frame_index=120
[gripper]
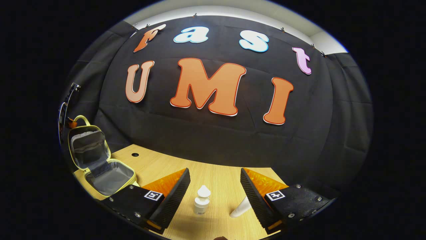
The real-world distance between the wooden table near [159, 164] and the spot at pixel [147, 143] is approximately 20.2 centimeters.
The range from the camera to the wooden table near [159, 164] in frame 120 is 53.1 centimeters.
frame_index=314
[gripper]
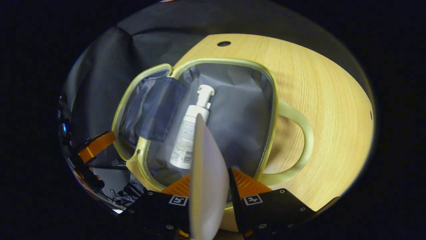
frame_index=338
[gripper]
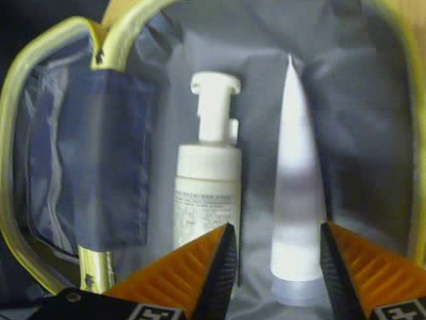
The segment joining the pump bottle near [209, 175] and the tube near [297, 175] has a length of 5.4 centimeters.
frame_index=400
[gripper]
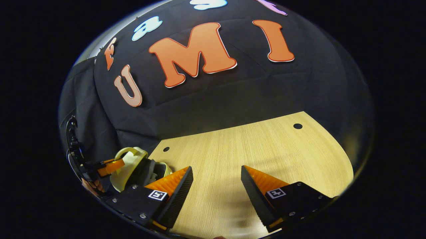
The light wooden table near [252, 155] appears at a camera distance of 41.1 centimeters.
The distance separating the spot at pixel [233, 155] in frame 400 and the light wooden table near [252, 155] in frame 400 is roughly 9.0 centimeters.
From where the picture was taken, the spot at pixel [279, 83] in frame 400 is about 41.5 centimeters away.
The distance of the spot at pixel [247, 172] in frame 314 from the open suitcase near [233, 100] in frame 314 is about 16.1 centimeters.
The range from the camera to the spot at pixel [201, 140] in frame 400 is 62.7 centimeters.
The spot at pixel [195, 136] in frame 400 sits 68.2 centimeters from the camera.
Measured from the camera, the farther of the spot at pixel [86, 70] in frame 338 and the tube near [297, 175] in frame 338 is the spot at pixel [86, 70] in frame 338.
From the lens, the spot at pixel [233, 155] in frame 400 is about 45.2 centimeters away.
